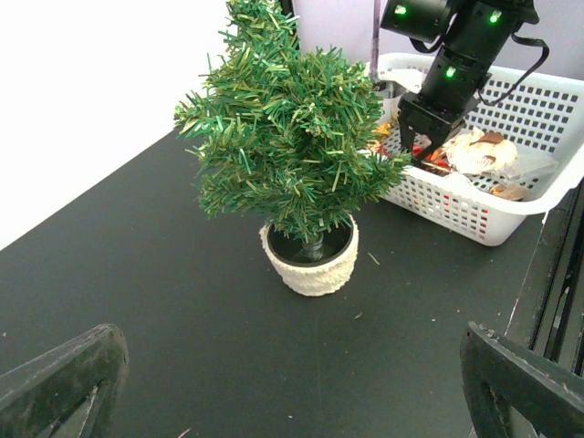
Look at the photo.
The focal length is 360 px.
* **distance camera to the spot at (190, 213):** 566mm
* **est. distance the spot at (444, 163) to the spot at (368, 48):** 507mm
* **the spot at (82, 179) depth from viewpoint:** 669mm
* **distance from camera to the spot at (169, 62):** 732mm
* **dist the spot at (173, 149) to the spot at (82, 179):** 177mm
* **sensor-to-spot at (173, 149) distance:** 719mm
